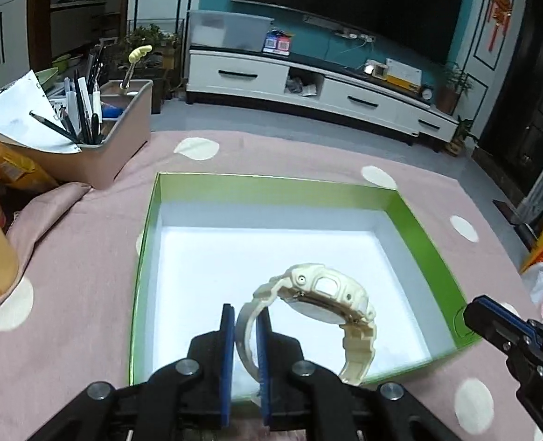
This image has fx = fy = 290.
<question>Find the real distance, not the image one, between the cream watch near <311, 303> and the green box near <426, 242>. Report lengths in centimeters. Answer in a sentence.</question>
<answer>The distance separating the cream watch near <311, 303> and the green box near <426, 242> is roughly 22.3 centimeters.</answer>
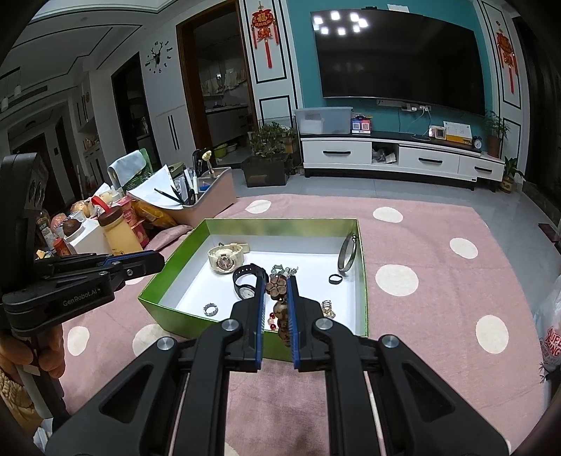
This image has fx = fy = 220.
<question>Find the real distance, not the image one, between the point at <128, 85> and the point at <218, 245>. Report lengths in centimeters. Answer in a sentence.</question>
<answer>The distance separating the point at <128, 85> and the point at <218, 245> is roughly 432.6 centimeters.</answer>
